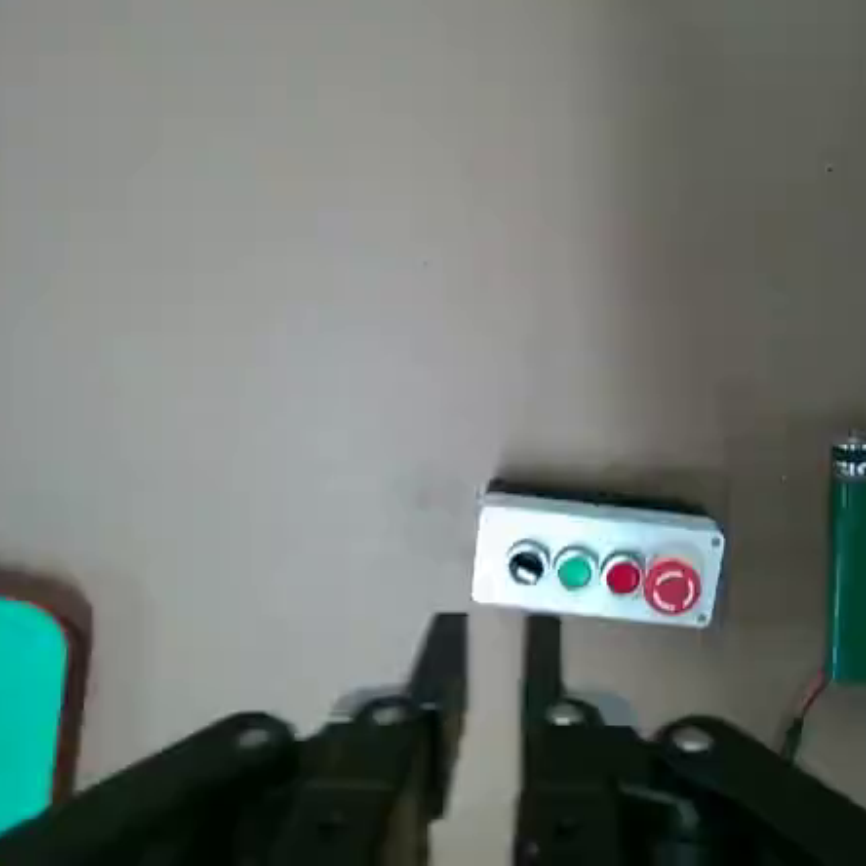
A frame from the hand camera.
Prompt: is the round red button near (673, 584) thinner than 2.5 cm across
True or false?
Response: False.

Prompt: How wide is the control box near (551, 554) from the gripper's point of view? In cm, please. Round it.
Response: 8 cm.

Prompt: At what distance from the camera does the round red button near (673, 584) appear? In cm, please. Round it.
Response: 51 cm.

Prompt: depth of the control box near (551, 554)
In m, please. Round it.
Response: 0.52 m.

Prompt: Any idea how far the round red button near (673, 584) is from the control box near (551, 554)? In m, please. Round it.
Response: 0.09 m.

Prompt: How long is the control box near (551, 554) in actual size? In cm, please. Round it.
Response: 17 cm.

